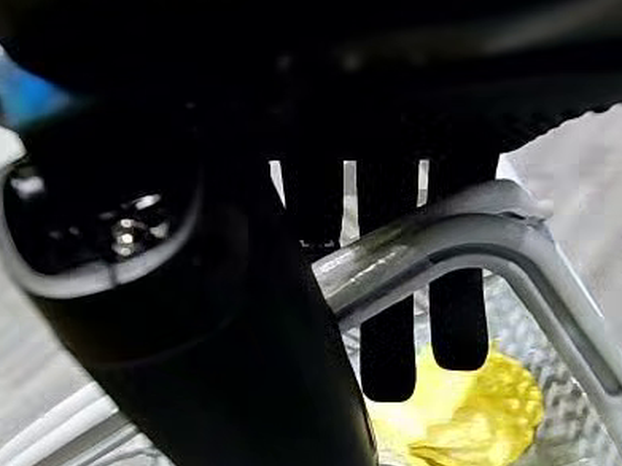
Prompt: Using depth, how far is the spot at pixel (34, 460) from the spot at pixel (555, 333), in centimeters?
Response: 19.0

Prompt: Estimate depth: the spot at pixel (438, 204). Give it in centimeters.
Response: 9.4

Prompt: I'm trying to figure out how much farther back the spot at pixel (484, 258) is than the spot at pixel (489, 118). Any idea, in centimeters?
Response: 3.3

Prompt: whats closer to the camera the spot at pixel (522, 269) or the spot at pixel (619, 245)
Response: spot at pixel (522, 269)

Prompt: For my depth test, please say which of the spot at pixel (34, 460) and the spot at pixel (555, 333) is the farther object.
Response: spot at pixel (34, 460)

Prompt: Please determine how far apart the spot at pixel (489, 118) and the spot at pixel (619, 245) are. Give it in centimeters.
Response: 99.6

Prompt: Estimate the true distance between the spot at pixel (438, 204) and the spot at pixel (522, 269). Give it in centimeters.
Response: 2.4

